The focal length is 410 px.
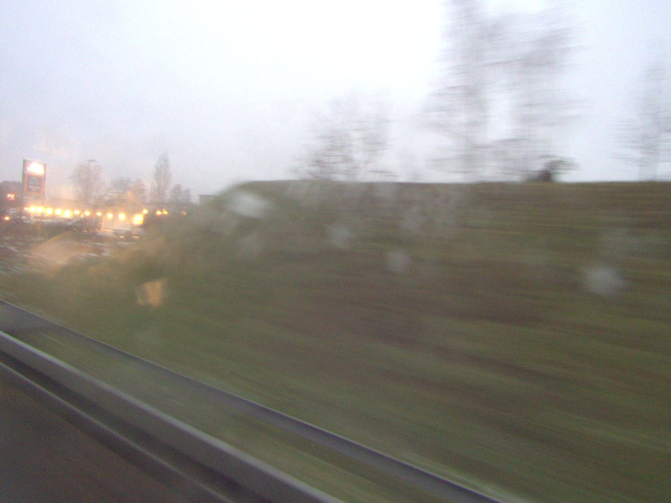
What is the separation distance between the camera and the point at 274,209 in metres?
10.2

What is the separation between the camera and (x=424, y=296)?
5.98m

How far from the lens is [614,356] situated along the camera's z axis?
14.4 feet

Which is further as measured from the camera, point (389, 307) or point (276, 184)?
point (276, 184)

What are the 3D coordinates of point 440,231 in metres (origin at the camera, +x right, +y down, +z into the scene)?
(1.87, -0.35, 7.33)

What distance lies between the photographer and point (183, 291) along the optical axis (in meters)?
8.13

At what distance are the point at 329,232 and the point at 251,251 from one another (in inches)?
67.3

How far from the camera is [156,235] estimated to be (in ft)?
40.4

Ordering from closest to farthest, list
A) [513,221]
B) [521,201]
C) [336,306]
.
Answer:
1. [336,306]
2. [513,221]
3. [521,201]

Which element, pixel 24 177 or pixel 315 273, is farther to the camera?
pixel 24 177

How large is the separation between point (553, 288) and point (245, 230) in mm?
6581

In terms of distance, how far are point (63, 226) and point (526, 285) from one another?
5783 cm

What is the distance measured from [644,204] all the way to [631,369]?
3.60m

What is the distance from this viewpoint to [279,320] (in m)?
6.53

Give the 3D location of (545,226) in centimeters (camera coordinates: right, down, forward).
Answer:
(343, -38, 666)

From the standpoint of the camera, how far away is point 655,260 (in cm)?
549

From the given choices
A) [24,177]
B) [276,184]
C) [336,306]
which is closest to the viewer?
[336,306]

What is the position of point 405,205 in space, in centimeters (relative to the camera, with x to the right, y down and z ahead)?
(143, -91, 843)

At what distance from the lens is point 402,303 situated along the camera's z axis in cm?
598

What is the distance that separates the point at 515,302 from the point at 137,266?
850 centimetres

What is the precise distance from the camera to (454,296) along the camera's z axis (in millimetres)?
5871

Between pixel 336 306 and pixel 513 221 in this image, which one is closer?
pixel 336 306

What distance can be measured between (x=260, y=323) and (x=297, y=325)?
65cm
